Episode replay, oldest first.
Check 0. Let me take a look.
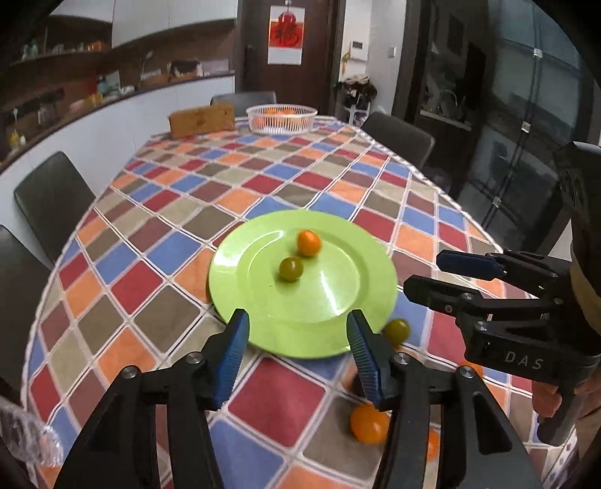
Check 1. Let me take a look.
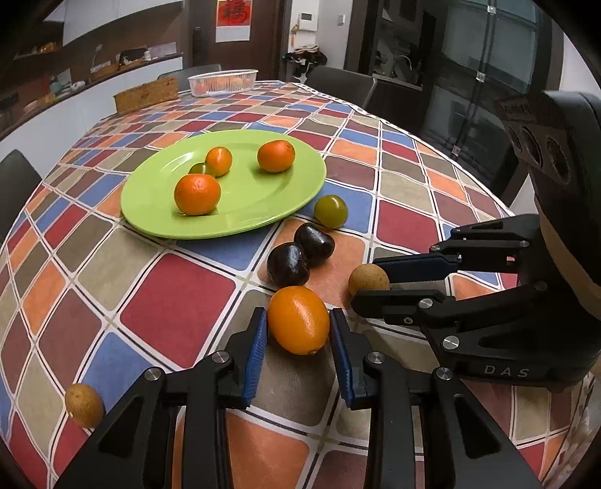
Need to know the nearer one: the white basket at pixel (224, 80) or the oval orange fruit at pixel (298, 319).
The oval orange fruit.
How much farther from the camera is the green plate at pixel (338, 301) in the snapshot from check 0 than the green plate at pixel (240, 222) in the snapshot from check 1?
0.089 metres.
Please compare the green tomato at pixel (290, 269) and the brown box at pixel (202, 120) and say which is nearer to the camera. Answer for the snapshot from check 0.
The green tomato.
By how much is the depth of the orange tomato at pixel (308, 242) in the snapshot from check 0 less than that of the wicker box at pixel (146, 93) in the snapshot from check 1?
0.265 metres.
